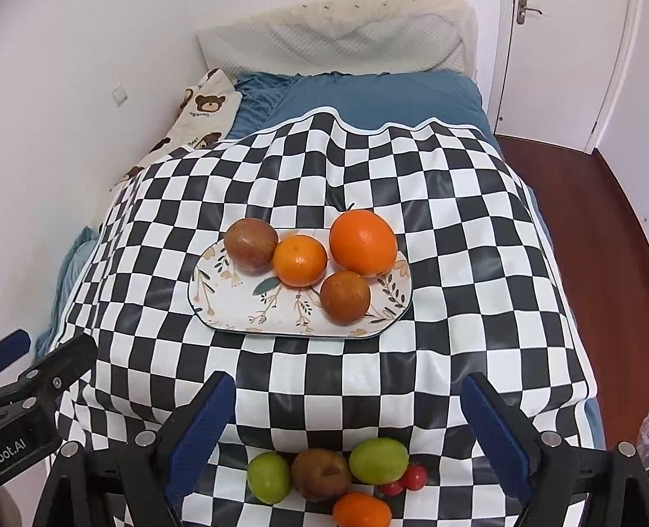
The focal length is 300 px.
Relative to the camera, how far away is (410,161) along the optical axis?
43.0 cm

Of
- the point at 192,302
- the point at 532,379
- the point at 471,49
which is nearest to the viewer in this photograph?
the point at 532,379

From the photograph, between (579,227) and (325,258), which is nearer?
(325,258)

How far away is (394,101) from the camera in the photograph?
1.102 meters

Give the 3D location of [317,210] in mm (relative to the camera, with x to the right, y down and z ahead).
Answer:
(-11, -75, 427)

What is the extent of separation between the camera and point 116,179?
1.040 meters

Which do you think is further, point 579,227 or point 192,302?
point 579,227

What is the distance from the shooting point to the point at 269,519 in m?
0.254

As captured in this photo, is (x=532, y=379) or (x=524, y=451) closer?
(x=524, y=451)

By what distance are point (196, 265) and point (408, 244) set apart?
29.4 centimetres

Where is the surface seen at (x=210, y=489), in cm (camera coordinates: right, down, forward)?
(-14.5, 26.4, 27.0)

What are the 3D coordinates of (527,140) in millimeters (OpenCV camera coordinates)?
(1379, -900, 1640)

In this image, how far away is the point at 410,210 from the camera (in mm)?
407

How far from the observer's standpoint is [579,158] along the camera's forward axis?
150.7 centimetres

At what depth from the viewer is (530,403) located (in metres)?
0.236

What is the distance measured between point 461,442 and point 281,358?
22.0 centimetres

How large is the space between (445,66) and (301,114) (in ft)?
2.790

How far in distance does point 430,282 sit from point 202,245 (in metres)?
0.320

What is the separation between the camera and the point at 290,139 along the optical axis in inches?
18.50

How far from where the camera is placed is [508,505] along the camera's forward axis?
199 mm

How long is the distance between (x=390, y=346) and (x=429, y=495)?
0.612 feet

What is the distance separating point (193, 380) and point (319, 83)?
1.451 m

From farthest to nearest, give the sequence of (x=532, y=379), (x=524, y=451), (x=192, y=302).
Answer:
(x=192, y=302)
(x=532, y=379)
(x=524, y=451)
